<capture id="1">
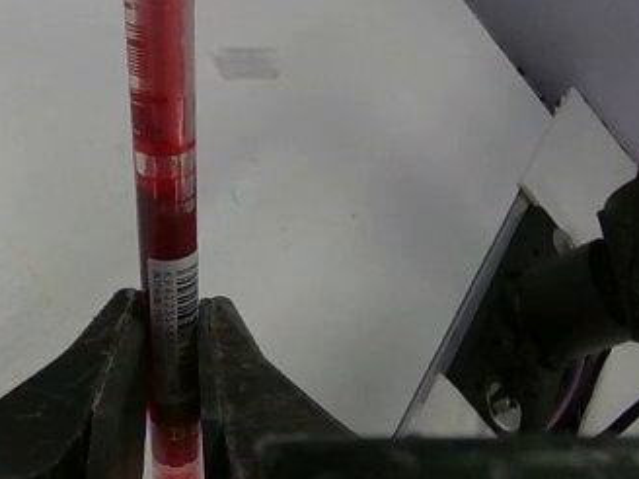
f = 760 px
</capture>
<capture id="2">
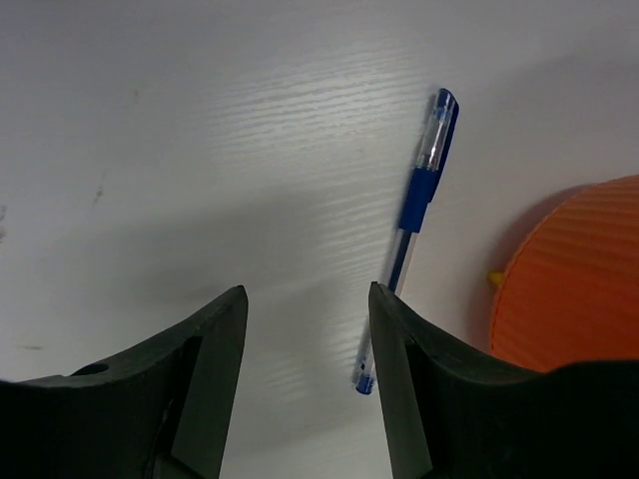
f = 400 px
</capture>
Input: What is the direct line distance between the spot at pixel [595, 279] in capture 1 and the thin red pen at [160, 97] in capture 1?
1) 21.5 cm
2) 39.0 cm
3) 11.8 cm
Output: 2
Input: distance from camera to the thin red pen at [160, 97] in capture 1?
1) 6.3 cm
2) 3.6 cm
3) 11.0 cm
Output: 3
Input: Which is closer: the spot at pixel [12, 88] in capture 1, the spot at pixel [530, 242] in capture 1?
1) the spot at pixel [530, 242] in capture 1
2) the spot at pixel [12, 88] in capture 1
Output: 2
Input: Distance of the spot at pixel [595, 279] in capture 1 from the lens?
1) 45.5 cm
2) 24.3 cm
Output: 1
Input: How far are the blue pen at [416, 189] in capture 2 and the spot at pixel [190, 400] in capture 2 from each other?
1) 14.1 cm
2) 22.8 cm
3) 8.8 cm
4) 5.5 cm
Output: 1
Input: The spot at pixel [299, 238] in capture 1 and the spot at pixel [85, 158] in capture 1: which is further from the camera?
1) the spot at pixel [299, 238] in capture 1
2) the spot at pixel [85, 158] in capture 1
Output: 1
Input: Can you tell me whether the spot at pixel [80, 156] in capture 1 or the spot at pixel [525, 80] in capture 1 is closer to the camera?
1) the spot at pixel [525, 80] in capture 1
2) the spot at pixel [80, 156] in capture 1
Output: 2
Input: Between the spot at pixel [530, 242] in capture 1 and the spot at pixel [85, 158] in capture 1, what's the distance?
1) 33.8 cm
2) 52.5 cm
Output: 1
